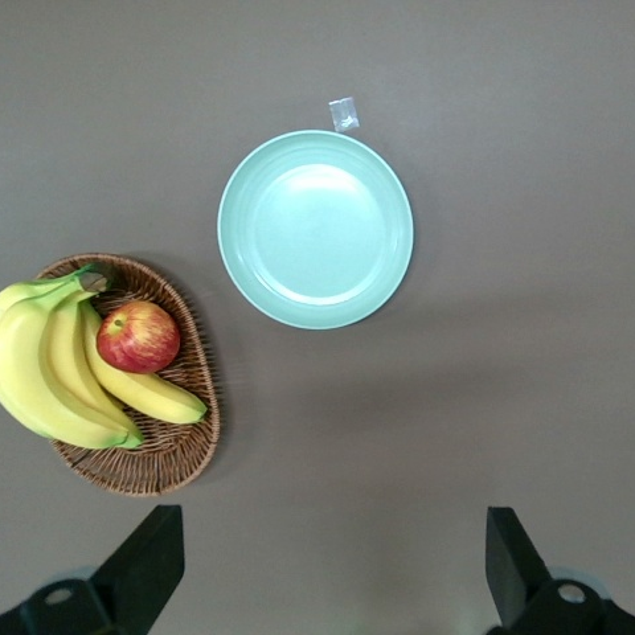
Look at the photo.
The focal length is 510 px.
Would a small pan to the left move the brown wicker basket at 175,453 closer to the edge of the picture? no
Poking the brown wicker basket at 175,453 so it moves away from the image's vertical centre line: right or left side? right
